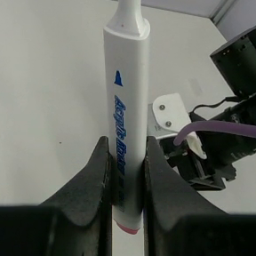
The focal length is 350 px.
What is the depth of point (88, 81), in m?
0.56
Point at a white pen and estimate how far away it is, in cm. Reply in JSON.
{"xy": [125, 109], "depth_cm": 10.0}
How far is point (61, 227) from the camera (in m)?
0.04
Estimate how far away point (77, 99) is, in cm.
52.1
